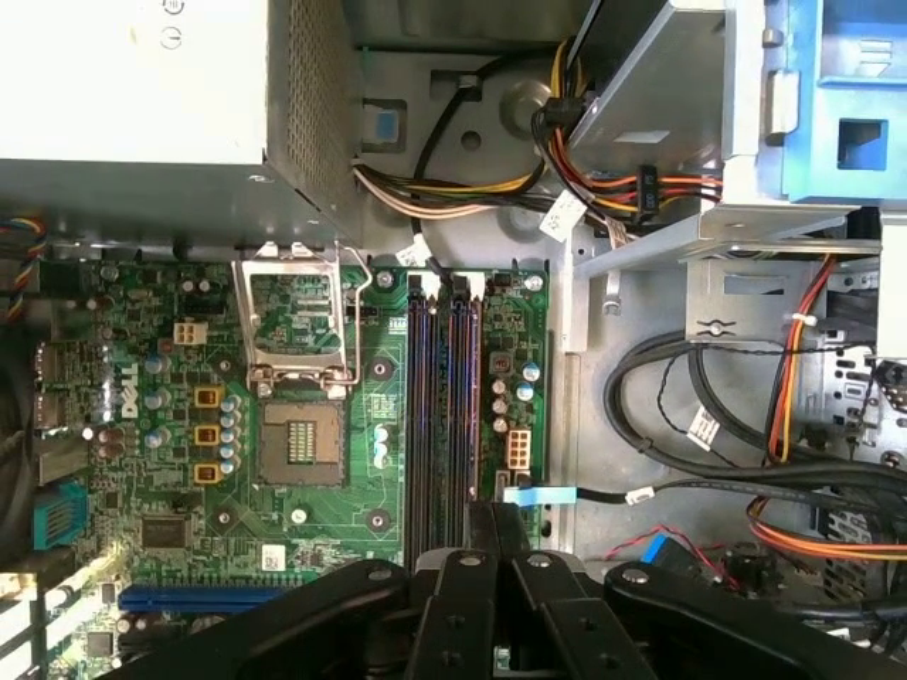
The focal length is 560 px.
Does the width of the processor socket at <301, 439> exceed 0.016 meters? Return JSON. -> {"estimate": true}
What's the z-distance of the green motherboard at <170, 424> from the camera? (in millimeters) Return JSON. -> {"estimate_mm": 270}
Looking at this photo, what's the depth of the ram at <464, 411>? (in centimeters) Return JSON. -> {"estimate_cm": 26.7}
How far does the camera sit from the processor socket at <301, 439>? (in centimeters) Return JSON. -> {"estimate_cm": 27.1}
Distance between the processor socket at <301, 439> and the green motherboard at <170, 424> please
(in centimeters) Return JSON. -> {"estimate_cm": 6.4}
